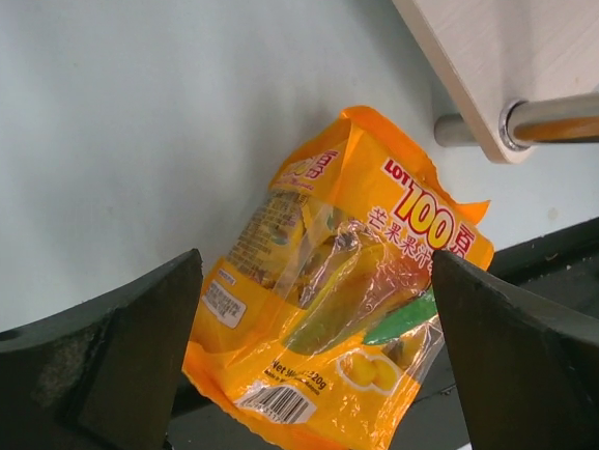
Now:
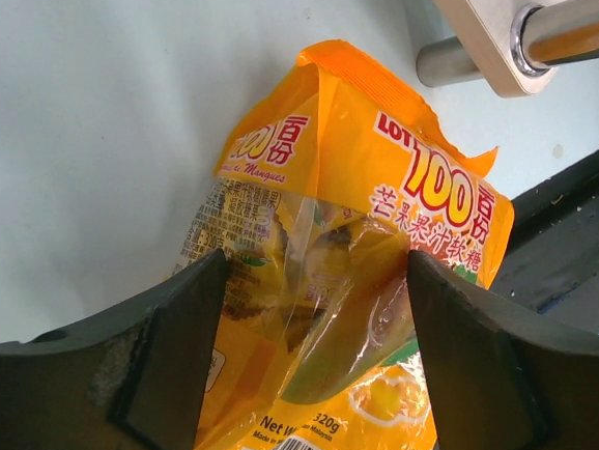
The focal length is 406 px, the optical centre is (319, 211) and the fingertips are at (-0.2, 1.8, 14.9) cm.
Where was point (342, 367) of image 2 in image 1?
[334, 331]
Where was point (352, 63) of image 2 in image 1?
[377, 123]
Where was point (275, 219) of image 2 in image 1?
[299, 213]
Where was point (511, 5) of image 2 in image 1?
[502, 97]
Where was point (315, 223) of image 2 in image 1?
[329, 224]
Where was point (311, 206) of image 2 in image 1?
[328, 211]
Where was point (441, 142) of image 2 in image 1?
[437, 188]
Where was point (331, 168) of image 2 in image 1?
[346, 187]
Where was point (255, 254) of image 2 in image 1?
[281, 236]
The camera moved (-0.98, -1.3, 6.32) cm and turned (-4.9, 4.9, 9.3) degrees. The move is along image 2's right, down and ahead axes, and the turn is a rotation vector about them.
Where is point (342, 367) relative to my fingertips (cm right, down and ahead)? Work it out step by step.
Match in image 1: (334, 331)
Lens distortion: small
With the camera's turn undone = (334, 331) rotated by (4.9, -4.9, -9.3) degrees = (315, 293)
Parallax in y = 293 − 367 = -74 px
Pixels from centre = 293 − 211 = 82 px
Depth = (focal length × move down − pixels from centre × move ahead) ÷ parallax = (406 × (-1.3) − 82 × 6.32) ÷ (-74) = (-527.8 − 518.24) ÷ (-74) = -1046.04 ÷ (-74) = 14.1 cm
Right of the camera = (x − centre x) × depth ÷ focal length = (342 − 319) × 14.1 ÷ 406 = 0.8 cm
Down from the camera = (y − centre y) × depth ÷ focal length = (367 − 211) × 14.1 ÷ 406 = 5.4 cm
From the fingertips = (right, down, depth) − fingertips = (0.8, 5.4, 14.1) − (-0.2, 1.8, 14.9) = (1.0, 3.6, -0.8) cm
Between the fingers? maybe
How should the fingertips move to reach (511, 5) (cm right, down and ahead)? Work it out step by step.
Match in image 1: (502, 97)
Lens distortion: small
With the camera's turn undone = (502, 97) rotated by (4.9, -4.9, -9.3) degrees = (443, 37)
Parallax in x = 443 − 511 = -68 px
Pixels from centre = 443 − 319 = 124 px
Depth = (focal length × move right − pixels from centre × move ahead) ÷ parallax = (406 × (-0.98) − 124 × 6.32) ÷ (-68) = (-397.88 − 783.68) ÷ (-68) = -1181.56 ÷ (-68) = 17.4 cm
Right of the camera = (x − centre x) × depth ÷ focal length = (511 − 319) × 17.4 ÷ 406 = 8.2 cm
Down from the camera = (y − centre y) × depth ÷ focal length = (5 − 211) × 17.4 ÷ 406 = -8.8 cm
From the fingertips = (right, down, depth) − fingertips = (8.2, -8.8, 17.4) − (-0.2, 1.8, 14.9) = (8.4, -10.6, 2.5) cm
Between the fingers? no
